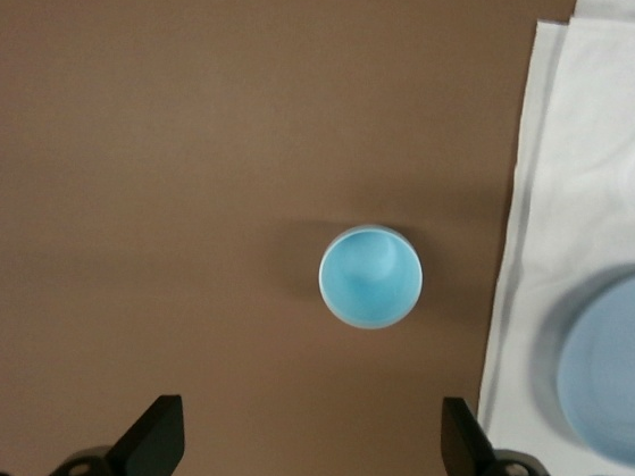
If you counted objects on each side of the photo's vertical midline, which side's count, right or left, would leave out the blue plate at [629, 356]? Answer: left
Suppose a robot must pull the blue plate at [629, 356], not push it, so it ends up further off-centre in the image. Which side of the blue plate at [629, 356] should the gripper hold, right or left? Answer: right
